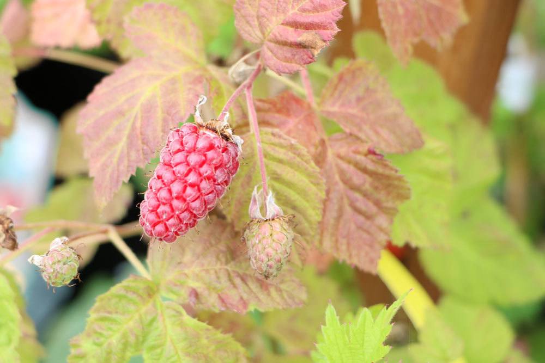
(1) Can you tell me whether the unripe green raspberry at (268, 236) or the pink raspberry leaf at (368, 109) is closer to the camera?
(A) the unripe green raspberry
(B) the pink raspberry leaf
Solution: A
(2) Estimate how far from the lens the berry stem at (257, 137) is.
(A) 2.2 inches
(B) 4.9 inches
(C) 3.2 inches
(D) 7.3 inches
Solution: D
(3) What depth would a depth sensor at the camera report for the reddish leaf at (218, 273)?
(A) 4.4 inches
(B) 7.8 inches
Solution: B
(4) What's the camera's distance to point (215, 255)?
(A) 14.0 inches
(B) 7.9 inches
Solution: B
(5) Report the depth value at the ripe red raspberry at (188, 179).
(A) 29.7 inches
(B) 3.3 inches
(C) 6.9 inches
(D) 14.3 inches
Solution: C
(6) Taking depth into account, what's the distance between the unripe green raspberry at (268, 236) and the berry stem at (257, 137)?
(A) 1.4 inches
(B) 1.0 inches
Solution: B
